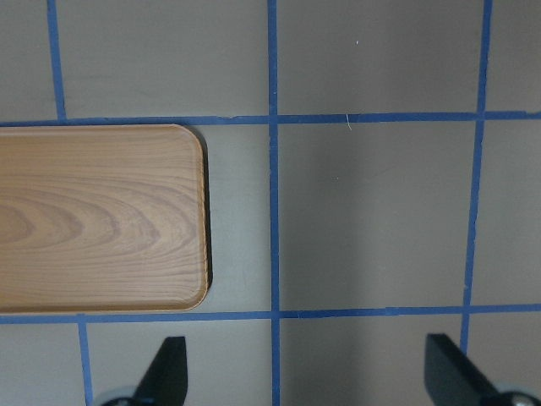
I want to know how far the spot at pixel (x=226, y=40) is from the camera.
43.8 centimeters

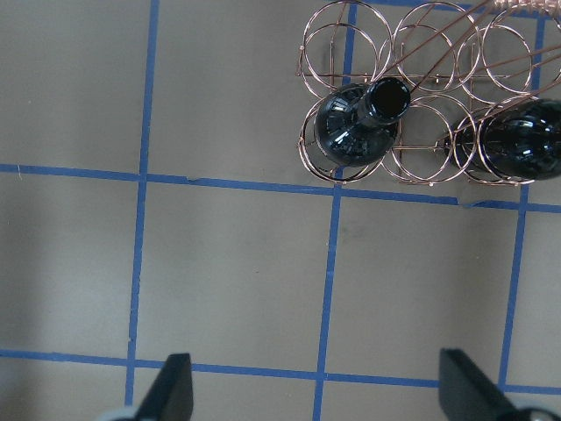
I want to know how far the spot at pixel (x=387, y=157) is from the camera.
50.8 centimeters

